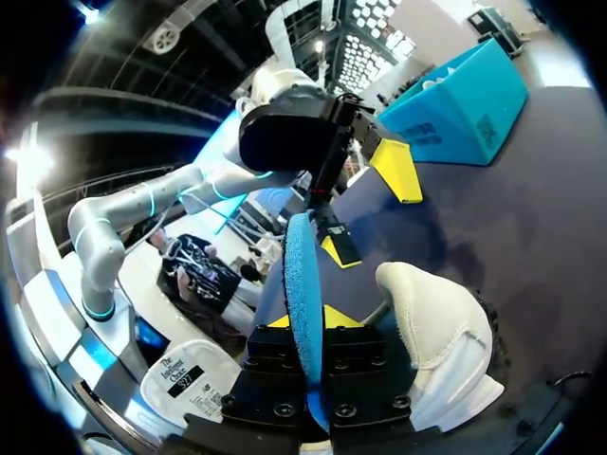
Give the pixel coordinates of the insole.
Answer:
(301, 285)

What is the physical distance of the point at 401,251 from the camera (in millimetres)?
269

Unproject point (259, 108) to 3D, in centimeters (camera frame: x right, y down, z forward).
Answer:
(-5.4, -11.7, 15.5)

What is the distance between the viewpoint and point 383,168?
0.112 meters

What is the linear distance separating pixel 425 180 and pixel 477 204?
0.162 metres

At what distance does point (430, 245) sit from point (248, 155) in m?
0.235

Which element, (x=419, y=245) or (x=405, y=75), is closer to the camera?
(x=419, y=245)

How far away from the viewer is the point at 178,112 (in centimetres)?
355.1

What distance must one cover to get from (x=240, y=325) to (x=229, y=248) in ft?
9.240

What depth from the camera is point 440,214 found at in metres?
0.246

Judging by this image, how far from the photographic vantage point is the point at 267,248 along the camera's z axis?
4165 mm

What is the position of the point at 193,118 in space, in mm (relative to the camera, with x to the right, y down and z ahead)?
(-3499, -3250, 4202)

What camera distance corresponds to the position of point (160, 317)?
1.994m

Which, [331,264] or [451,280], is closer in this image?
[451,280]

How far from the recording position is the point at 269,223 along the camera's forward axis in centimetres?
498.0

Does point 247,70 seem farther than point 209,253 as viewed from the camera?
Yes

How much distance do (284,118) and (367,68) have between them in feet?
25.611

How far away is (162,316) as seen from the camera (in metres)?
2.034
